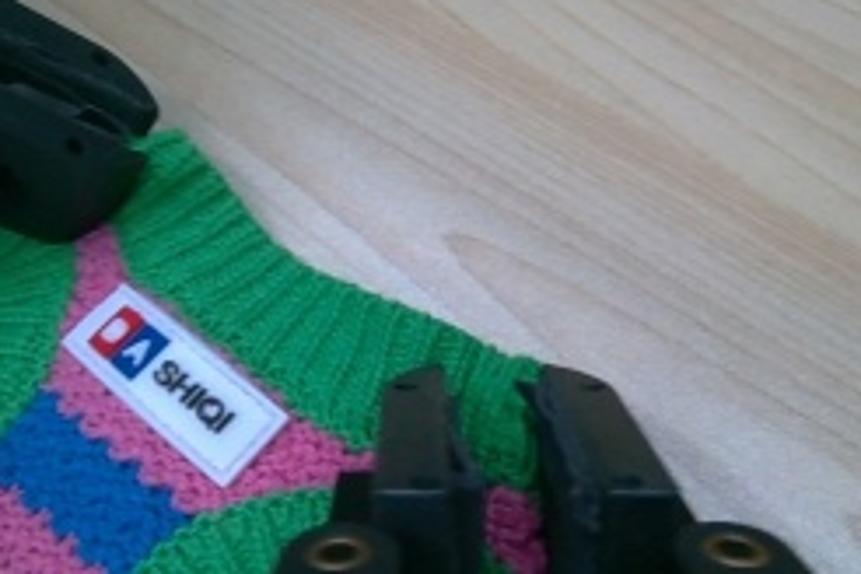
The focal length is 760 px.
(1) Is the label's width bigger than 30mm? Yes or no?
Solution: No
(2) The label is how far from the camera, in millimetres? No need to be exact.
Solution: I'd say 102mm.
